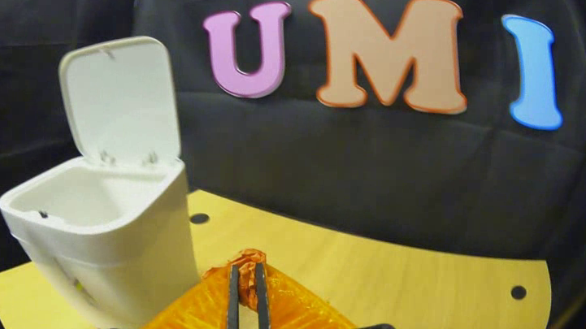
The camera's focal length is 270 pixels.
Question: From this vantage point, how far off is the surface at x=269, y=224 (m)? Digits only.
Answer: 0.617

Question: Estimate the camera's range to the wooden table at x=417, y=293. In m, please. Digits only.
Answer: 0.383

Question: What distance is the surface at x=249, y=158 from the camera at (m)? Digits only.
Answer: 0.732

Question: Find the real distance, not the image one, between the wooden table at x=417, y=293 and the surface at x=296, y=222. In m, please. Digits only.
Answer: 0.343

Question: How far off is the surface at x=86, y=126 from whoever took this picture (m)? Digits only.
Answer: 0.285

